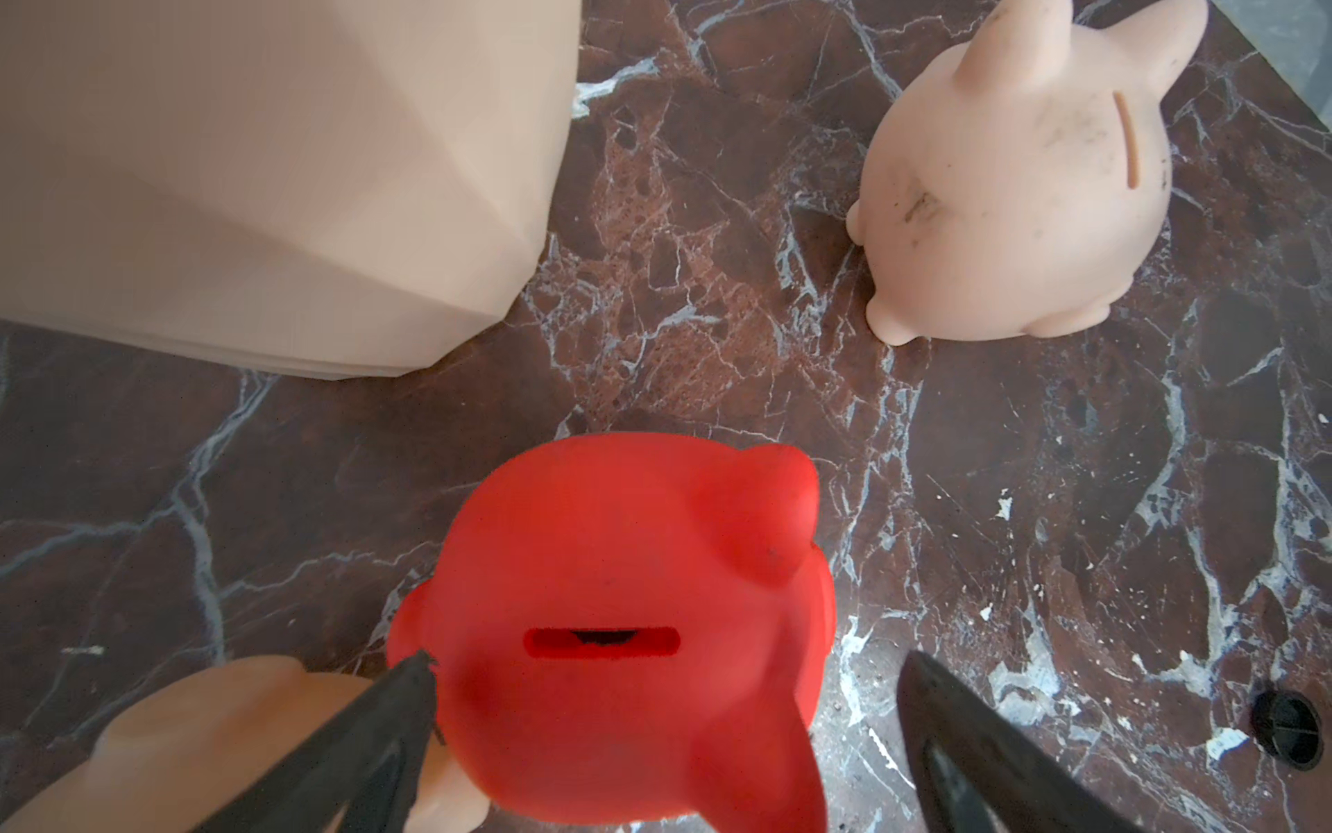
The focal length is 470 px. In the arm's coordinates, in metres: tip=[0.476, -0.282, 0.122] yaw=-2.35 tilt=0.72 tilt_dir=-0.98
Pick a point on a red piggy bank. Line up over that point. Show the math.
Red piggy bank: pixel (621, 617)
Going straight down, the gripper lands at: (661, 675)
Gap right in the image ≈ -0.008 m
Gap up in the image ≈ 0.011 m
Image right, in the arm's axes = (cos(yaw), sin(yaw)) = (cos(-2.35), sin(-2.35)) = (-0.703, -0.711)
Image up, in the arm's axes = (-sin(yaw), cos(yaw)) = (0.711, -0.703)
Move = gap right × image right + gap up × image up = -0.008 × (-0.703, -0.711) + 0.011 × (0.711, -0.703) = (0.013, -0.002) m
New position = tip + move = (0.476, -0.282) + (0.013, -0.002) = (0.489, -0.284) m
Length of the move = √(0.013² + (-0.002)²) = 0.013 m
Lined up to begin with (within 0.02 m)? 0.013 < 0.02, so yes
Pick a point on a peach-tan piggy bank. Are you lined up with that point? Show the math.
Peach-tan piggy bank: pixel (1006, 218)
Going straight down, the gripper lands at: (661, 675)
Gap right in the image ≈ 0.126 m
Gap up in the image ≈ 0.127 m
Image right, in the arm's axes = (cos(yaw), sin(yaw)) = (cos(-2.35), sin(-2.35)) = (-0.703, -0.711)
Image up, in the arm's axes = (-sin(yaw), cos(yaw)) = (0.711, -0.703)
Move = gap right × image right + gap up × image up = 0.126 × (-0.703, -0.711) + 0.127 × (0.711, -0.703) = (0.002, -0.179) m
New position = tip + move = (0.476, -0.282) + (0.002, -0.179) = (0.478, -0.461) m
Length of the move = √(0.002² + (-0.179)²) = 0.179 m
Lined up (within 0.02 m)? 0.179 ≥ 0.02, so no
